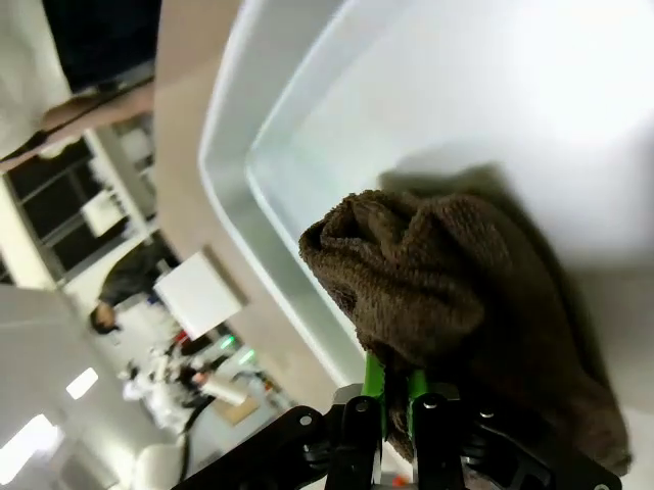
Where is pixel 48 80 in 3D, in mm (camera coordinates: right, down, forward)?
(-289, -186, 286)

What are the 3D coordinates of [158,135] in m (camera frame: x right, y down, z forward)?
(-0.180, -0.134, 0.371)

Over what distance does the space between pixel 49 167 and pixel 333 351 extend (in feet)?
20.55

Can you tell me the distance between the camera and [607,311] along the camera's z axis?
87mm

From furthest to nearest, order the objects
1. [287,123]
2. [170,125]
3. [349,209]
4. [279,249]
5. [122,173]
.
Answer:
[122,173] > [170,125] > [279,249] > [287,123] > [349,209]

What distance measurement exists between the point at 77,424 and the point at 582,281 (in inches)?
156.48

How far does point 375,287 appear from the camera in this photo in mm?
115

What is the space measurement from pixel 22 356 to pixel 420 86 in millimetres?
3942

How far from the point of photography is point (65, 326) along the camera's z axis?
14.118ft

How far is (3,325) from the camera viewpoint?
2.59 meters

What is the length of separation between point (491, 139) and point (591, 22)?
45 mm

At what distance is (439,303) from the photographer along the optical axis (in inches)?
4.13

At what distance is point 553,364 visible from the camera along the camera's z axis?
10.4 centimetres

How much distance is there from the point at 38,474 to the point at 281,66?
2.93 m

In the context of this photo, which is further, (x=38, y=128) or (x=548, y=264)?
(x=38, y=128)

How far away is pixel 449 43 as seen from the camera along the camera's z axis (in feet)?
0.27

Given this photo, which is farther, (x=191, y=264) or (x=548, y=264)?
(x=191, y=264)

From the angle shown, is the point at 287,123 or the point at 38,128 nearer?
the point at 287,123

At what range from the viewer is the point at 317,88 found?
134 mm

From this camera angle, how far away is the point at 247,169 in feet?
0.74

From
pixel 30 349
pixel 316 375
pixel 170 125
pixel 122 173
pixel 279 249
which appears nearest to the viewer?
pixel 279 249

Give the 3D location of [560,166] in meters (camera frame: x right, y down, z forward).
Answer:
(0.060, -0.022, 0.078)

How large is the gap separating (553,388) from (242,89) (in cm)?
16.6
